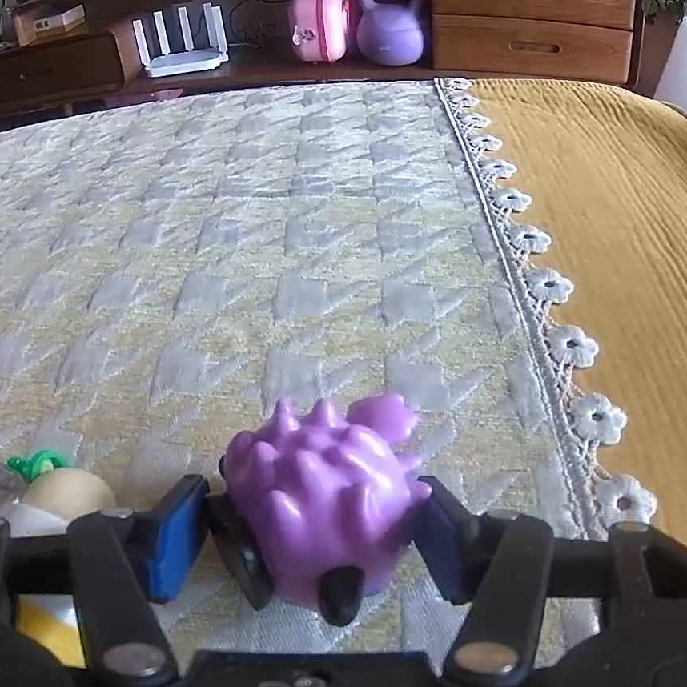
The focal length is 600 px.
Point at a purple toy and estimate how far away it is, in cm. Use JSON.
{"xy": [327, 501], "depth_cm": 11.5}
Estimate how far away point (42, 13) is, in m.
1.440
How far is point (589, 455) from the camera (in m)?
0.174
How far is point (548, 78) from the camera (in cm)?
127.5
